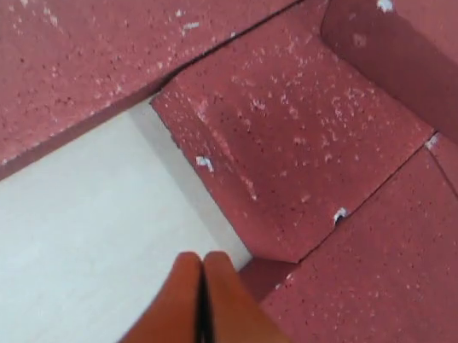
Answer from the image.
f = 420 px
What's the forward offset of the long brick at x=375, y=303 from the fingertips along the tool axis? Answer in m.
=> 0.096 meters
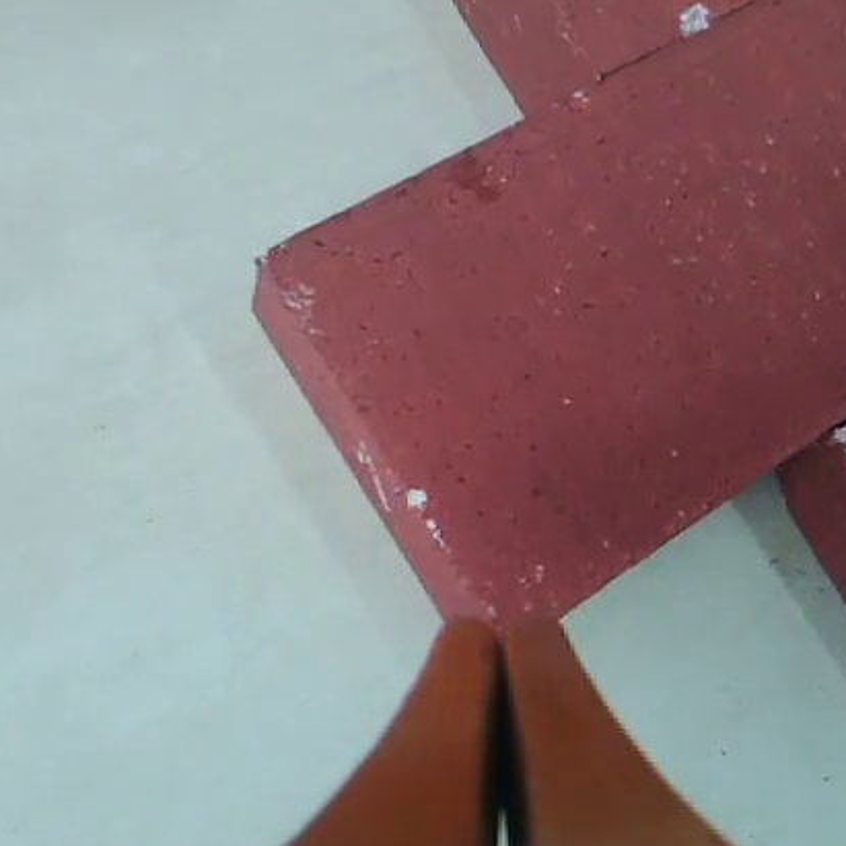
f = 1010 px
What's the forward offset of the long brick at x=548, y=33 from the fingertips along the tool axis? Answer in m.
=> 0.223 meters
